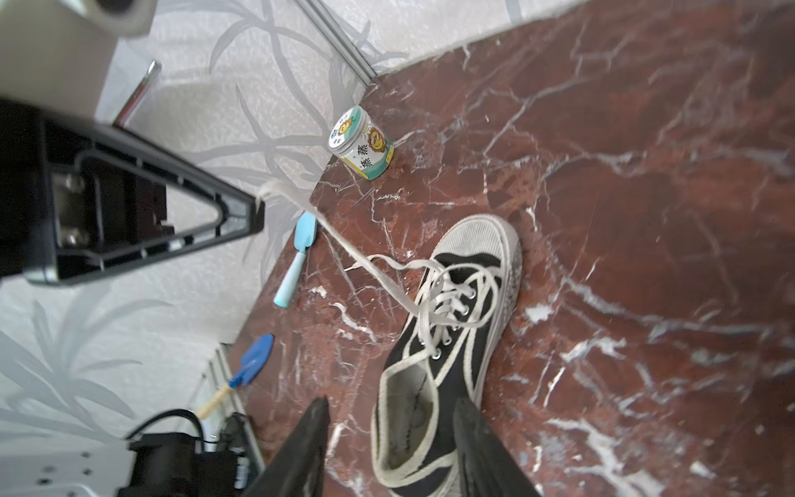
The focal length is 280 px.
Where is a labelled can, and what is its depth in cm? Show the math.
Location: (360, 143)
Opposite edges: (337, 121), (388, 164)
Span in the image = √((388 − 337)² + (164 − 121)²) = 67 px
True span ≈ 10.9 cm
Distance from the camera = focal length × true span ÷ span in the image = 280 × 10.9 ÷ 67 = 45.6 cm
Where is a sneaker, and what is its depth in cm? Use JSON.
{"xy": [462, 306], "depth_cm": 25.1}
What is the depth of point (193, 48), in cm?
53.2
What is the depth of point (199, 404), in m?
0.61
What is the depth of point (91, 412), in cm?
55.4
